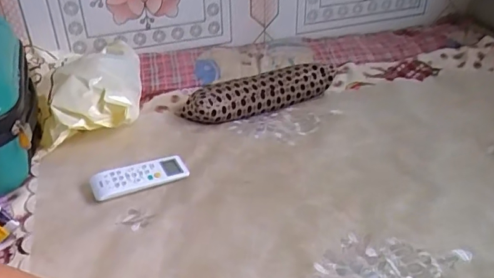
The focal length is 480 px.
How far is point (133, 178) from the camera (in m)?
0.659
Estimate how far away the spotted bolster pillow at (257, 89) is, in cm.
86.4
